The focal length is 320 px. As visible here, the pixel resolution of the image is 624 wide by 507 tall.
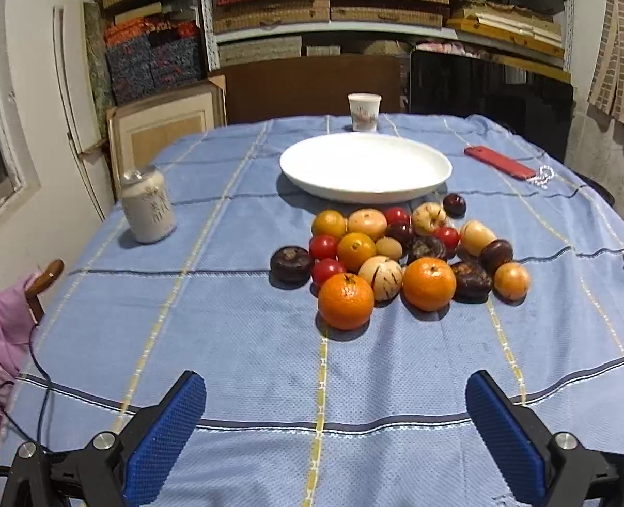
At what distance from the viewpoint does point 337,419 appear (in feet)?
0.618

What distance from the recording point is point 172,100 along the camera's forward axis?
1290 millimetres

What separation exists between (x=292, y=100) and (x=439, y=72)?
0.689 metres

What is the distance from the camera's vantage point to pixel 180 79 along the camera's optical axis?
1348 mm

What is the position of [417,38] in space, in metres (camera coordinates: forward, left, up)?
(1.254, -0.489, 1.088)

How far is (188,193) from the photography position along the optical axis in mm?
482

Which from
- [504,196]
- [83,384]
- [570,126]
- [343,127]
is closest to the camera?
[83,384]

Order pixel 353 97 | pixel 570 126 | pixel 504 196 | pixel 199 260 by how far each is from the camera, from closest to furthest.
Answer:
pixel 199 260 → pixel 504 196 → pixel 353 97 → pixel 570 126

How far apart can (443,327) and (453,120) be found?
731 mm

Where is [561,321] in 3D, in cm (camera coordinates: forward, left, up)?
(22.7, -23.5, -5.9)

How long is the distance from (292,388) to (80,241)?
1.537 m

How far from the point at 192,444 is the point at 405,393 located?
0.503ft

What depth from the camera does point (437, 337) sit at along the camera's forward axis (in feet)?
0.775

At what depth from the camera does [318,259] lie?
0.307 meters

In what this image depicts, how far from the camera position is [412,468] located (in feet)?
0.499

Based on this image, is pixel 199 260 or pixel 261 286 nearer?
pixel 261 286

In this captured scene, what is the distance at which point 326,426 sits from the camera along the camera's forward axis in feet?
0.604

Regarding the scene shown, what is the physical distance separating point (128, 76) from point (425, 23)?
58.88 inches

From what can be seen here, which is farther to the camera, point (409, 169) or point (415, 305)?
point (409, 169)

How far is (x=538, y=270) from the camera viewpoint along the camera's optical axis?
0.946ft

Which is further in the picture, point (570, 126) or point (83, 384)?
point (570, 126)

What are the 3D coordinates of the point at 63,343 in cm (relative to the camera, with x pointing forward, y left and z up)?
(24.8, 26.3, -8.4)

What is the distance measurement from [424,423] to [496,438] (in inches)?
4.78
